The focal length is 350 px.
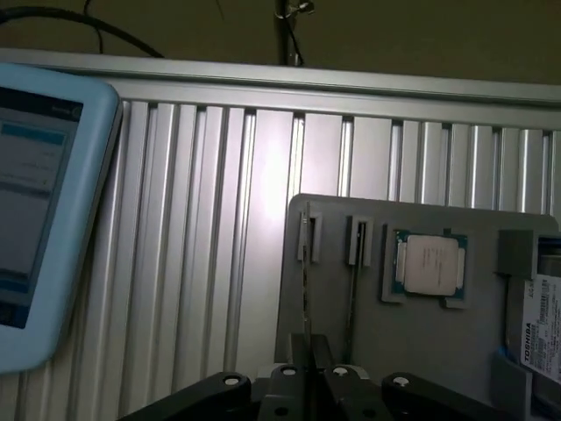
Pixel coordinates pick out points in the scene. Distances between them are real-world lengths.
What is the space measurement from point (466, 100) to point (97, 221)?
12.50 inches

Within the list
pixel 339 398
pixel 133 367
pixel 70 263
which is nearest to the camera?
pixel 339 398

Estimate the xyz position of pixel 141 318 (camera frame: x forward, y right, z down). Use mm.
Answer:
(271, -109, 82)

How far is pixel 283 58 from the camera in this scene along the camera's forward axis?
556 mm

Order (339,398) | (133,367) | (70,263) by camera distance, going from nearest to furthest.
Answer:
(339,398) → (70,263) → (133,367)

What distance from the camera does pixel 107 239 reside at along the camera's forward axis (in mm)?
274

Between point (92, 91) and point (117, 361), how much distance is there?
0.206m

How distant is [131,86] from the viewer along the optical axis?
0.928 ft

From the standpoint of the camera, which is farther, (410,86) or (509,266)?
(410,86)

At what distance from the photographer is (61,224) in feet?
0.790

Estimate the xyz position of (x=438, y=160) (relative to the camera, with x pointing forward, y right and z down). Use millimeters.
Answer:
(275, 127, -43)

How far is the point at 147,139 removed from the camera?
0.283 m

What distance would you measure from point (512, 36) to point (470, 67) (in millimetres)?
183

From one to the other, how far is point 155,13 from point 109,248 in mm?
1138

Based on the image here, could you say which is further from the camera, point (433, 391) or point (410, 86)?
point (410, 86)

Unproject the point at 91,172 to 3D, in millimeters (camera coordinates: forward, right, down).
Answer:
(246, -135, -30)

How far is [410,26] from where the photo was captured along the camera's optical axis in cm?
111.8

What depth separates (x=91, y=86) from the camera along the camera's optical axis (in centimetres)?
24.9

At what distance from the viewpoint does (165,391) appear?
0.876 feet

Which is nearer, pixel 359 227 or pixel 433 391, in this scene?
pixel 433 391

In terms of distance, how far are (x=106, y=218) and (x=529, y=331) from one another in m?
0.318

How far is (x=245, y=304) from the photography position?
10.62 inches

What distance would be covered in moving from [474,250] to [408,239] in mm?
57
